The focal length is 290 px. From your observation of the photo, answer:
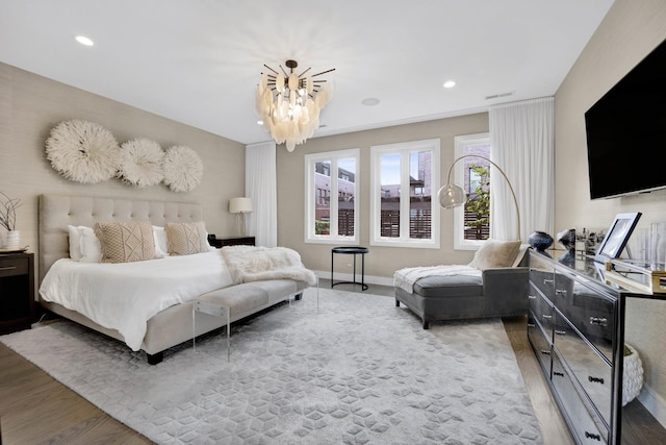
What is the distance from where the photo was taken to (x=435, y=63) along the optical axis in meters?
2.88

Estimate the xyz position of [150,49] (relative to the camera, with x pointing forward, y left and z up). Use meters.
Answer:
(2.66, 1.70, 1.61)

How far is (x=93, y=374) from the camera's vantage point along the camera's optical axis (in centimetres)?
205

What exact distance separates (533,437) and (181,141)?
5.31 m

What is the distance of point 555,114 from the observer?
3.56 m

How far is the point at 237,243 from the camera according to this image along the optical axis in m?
5.28

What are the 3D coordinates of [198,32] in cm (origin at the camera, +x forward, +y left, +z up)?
(243, 114, 161)

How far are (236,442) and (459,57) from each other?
11.4 ft

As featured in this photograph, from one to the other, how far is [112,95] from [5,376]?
3183 millimetres

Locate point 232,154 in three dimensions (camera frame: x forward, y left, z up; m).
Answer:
(5.63, 1.98, 1.33)

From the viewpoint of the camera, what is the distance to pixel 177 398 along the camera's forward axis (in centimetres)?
178

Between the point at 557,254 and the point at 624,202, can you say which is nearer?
the point at 624,202

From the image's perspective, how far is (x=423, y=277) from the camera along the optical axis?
3.11 metres

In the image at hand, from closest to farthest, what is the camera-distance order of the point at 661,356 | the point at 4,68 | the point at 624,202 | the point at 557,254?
1. the point at 661,356
2. the point at 624,202
3. the point at 557,254
4. the point at 4,68

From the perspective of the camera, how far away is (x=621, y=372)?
1030mm

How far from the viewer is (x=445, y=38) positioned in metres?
2.49

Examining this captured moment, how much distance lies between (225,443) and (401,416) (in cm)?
94

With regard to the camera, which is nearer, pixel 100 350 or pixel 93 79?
pixel 100 350

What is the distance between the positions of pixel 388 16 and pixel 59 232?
13.3 ft

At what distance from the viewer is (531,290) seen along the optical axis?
2475 millimetres

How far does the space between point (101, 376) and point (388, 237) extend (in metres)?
3.96

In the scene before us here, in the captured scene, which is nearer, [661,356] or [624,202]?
[661,356]

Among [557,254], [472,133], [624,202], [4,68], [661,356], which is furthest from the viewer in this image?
[472,133]
